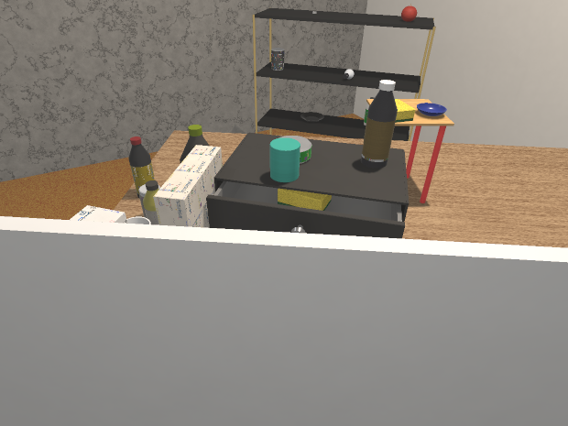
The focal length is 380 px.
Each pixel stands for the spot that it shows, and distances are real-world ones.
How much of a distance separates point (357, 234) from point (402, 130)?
5.698ft

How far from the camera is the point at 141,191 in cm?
101.6

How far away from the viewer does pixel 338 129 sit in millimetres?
2250

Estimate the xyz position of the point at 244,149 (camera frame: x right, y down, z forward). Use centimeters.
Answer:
(-9.3, -14.8, 89.1)

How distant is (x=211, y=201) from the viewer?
2.413 ft

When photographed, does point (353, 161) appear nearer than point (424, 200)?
Yes

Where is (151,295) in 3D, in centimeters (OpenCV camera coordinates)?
(-13.5, 8.4, 38.9)

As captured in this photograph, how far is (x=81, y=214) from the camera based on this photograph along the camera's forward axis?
31.30 inches

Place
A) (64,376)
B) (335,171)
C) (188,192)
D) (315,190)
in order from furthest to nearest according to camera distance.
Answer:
(335,171) > (315,190) > (188,192) > (64,376)

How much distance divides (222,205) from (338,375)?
39.9 centimetres

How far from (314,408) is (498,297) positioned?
274mm

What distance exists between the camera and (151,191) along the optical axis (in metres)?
0.948

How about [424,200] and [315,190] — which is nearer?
[315,190]

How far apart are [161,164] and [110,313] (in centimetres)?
102.4

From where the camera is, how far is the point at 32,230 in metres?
0.351

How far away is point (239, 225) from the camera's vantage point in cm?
75.5

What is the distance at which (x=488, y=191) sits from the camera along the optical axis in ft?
4.098
